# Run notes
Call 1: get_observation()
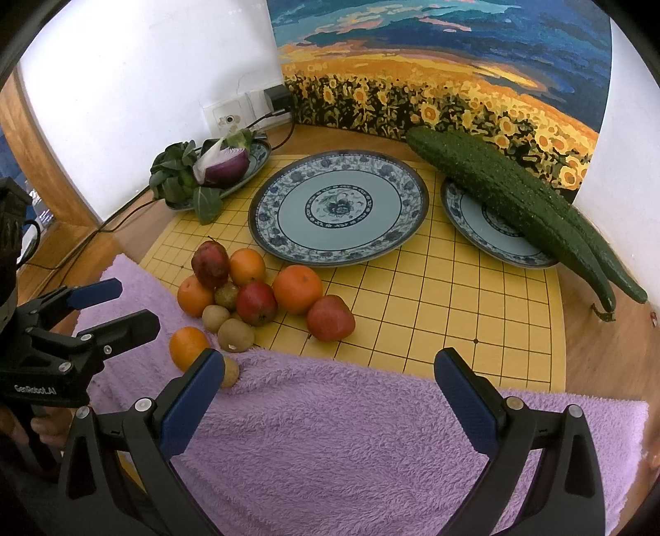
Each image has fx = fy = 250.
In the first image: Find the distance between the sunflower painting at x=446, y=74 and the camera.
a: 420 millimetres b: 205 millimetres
b

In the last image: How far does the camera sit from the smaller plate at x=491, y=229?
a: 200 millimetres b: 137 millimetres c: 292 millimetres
a

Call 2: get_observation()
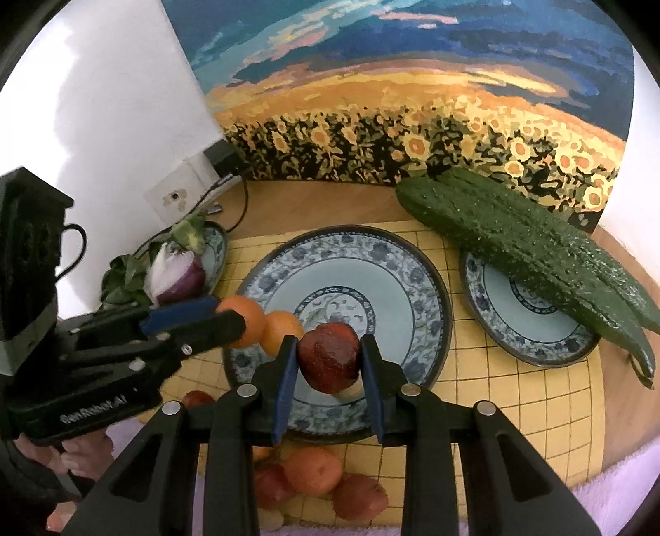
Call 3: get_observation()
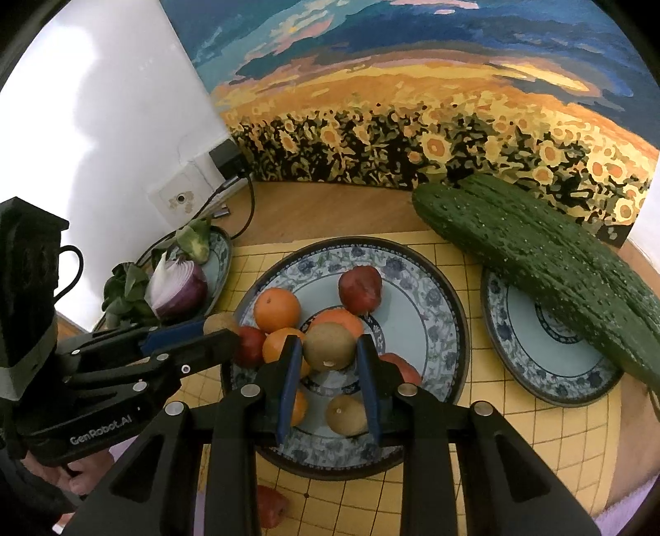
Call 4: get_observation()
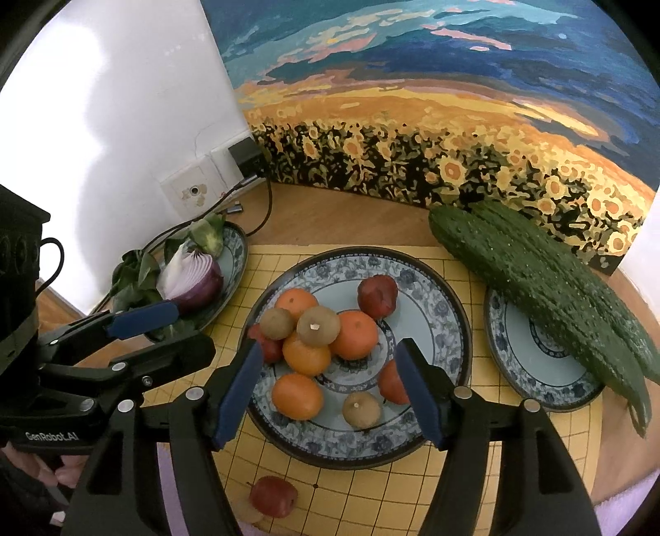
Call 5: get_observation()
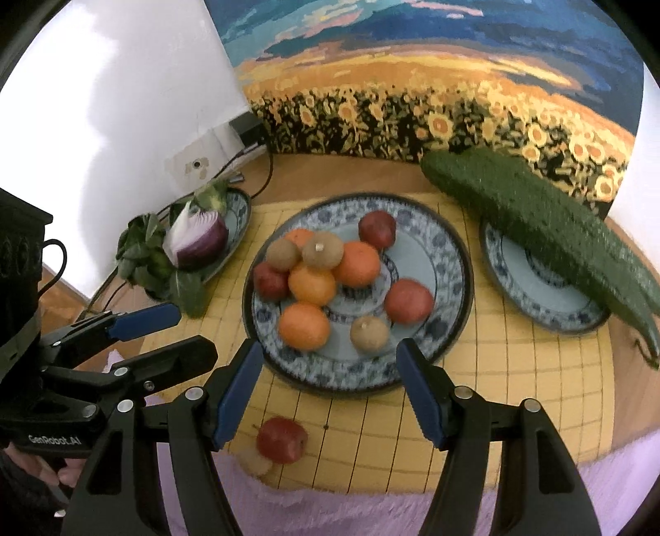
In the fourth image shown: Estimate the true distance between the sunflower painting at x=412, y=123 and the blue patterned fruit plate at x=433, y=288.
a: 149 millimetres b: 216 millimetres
a

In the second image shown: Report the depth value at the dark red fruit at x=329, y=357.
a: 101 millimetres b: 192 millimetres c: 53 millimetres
a

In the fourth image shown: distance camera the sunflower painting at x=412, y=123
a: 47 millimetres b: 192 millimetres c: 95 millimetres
b

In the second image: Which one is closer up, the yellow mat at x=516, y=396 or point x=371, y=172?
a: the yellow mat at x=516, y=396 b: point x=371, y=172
a

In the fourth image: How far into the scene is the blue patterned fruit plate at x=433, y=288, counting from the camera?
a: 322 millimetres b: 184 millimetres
b

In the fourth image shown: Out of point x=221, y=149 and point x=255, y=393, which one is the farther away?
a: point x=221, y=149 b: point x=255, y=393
a

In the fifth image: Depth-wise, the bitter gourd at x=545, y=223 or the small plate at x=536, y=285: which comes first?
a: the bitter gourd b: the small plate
a

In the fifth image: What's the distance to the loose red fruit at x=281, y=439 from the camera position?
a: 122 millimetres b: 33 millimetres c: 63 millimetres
a

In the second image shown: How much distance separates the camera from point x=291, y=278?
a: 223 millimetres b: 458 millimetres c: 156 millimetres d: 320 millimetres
a

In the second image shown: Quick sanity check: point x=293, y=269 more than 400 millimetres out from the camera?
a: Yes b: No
b

